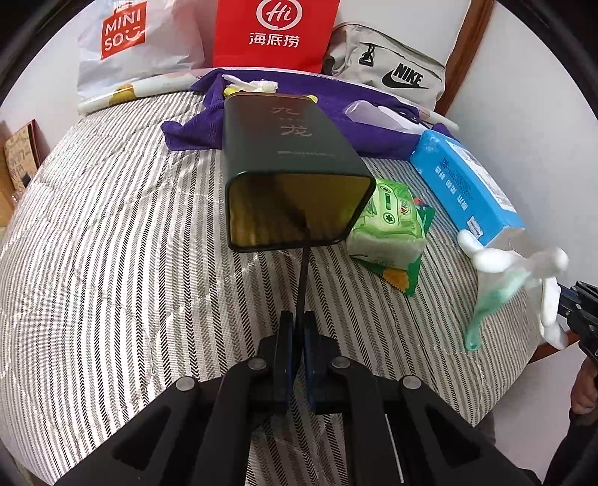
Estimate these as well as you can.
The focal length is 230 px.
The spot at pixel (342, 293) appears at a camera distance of 14.3cm.
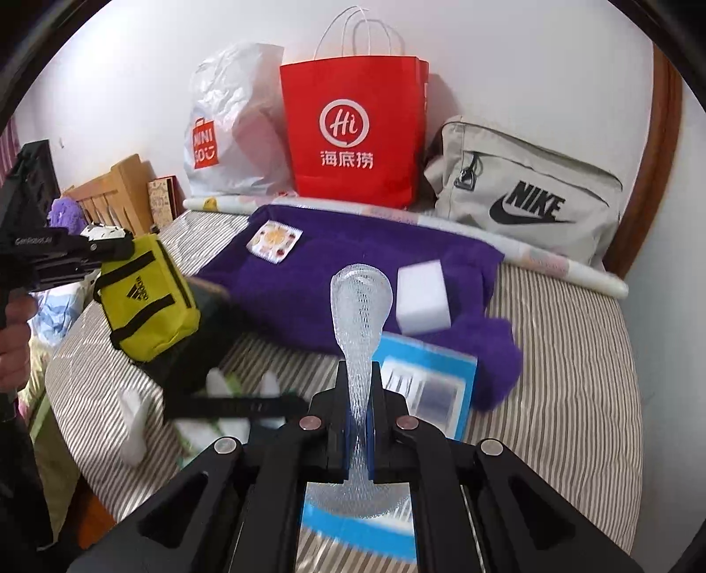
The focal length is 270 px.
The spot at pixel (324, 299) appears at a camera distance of 31.4cm.
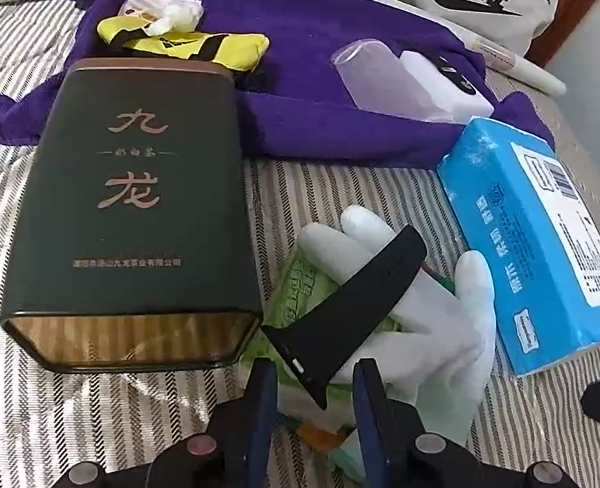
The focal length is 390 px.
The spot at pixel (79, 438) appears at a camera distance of 12.0cm.
